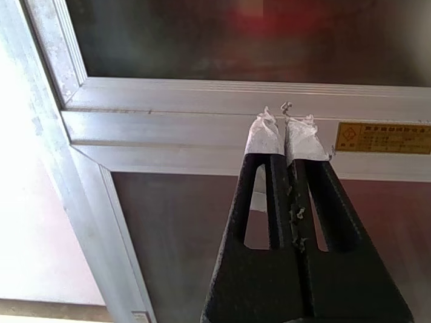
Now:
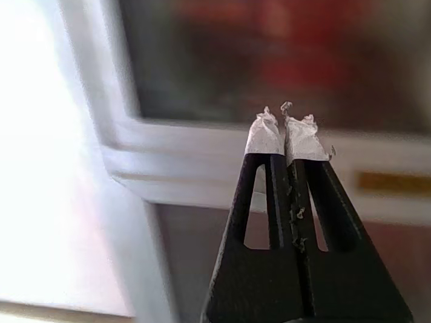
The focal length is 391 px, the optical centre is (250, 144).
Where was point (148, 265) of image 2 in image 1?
[117, 244]
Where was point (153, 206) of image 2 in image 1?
[117, 175]
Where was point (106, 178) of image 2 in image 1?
[64, 147]
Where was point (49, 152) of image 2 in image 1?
[7, 131]
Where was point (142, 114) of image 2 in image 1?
[99, 69]
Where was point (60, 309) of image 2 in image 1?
[31, 302]
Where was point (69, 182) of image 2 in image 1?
[31, 164]
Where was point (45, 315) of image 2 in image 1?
[14, 309]
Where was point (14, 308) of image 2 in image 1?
out of view
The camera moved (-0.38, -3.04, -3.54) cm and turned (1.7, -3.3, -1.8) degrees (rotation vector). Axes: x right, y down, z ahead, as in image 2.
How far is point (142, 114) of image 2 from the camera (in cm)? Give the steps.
Same point in image 1: (99, 69)
Lens distortion: small
Corrected for the turn = (99, 69) rotated by (-1.7, 3.3, 1.8) degrees = (127, 78)
Parallax in y = 78 − 114 = -36 px
Pixels from centre = 78 − 144 = -66 px
Depth = (focal length × move down − pixels from centre × move ahead) / parallax = (391 × (-3.04) − (-66) × (-3.54)) / (-36) = (-1188.64 − 233.64) / (-36) = -1422.28 / (-36) = 39.5 cm
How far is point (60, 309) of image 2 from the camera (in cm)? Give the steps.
Same point in image 1: (31, 302)
Lens distortion: small
Corrected for the turn = (31, 302) rotated by (-1.7, 3.3, 1.8) degrees = (52, 304)
Parallax in x = 52 − 60 = -8 px, too small to triangulate
Depth ≈ 109.0 cm
